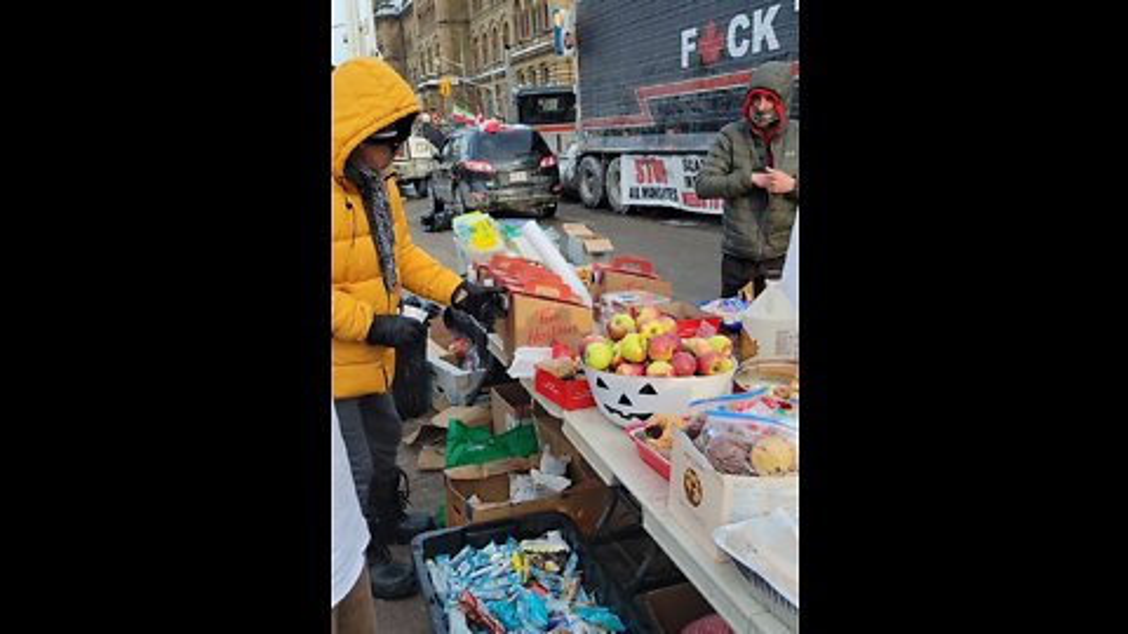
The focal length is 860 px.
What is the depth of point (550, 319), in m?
3.006
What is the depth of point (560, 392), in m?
2.557
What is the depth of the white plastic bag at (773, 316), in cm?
266.0
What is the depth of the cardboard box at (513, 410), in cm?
385.7
